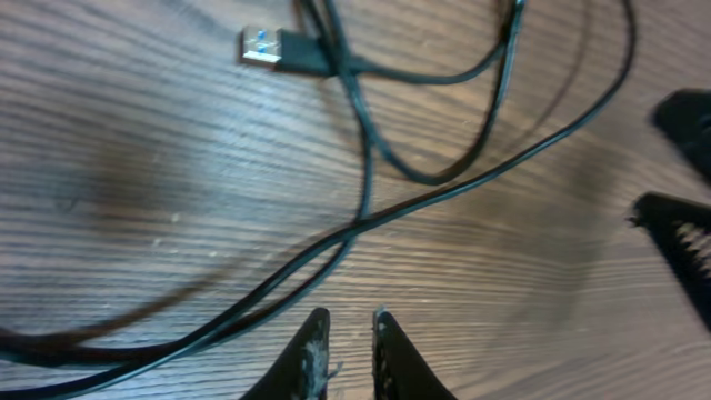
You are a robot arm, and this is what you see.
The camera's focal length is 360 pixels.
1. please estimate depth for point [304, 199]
I'd say 15.6 centimeters.
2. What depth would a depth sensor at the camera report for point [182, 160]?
The depth is 13.3 centimeters.
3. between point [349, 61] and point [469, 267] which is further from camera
That would be point [469, 267].
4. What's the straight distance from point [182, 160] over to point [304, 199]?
About 5.0 centimeters apart.
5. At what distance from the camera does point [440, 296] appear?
Depth: 19.9 centimeters.
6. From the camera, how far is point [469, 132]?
Maybe 19.7 centimeters.
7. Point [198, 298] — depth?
14.0 centimeters, roughly.
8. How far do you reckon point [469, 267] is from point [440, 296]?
Just about 2.5 centimeters.
